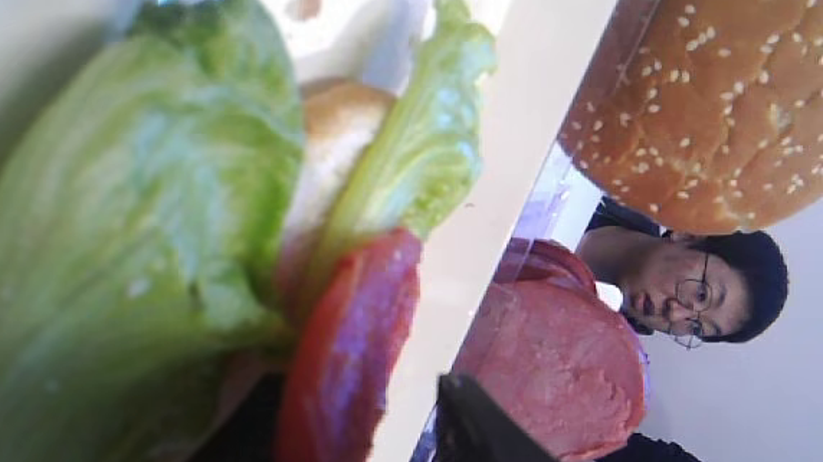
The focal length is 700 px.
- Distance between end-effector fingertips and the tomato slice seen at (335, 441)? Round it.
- 2 centimeters
